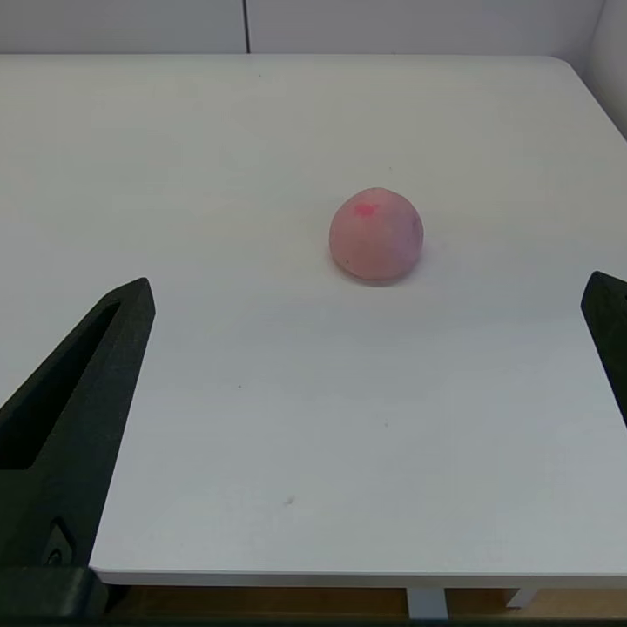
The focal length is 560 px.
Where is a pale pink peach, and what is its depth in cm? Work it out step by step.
Position in the image: (378, 225)
Edges: (330, 226), (421, 242)
Size in pixels = sqrt((421 - 330)^2 + (242 - 226)^2) = 92 px
True size: about 6.1 cm
Distance from the camera = focal length * true size / size in pixels = 560 * 6.1 / 92 = 37.1 cm
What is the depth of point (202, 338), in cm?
34.7
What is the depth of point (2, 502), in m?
0.069
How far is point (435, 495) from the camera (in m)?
0.273
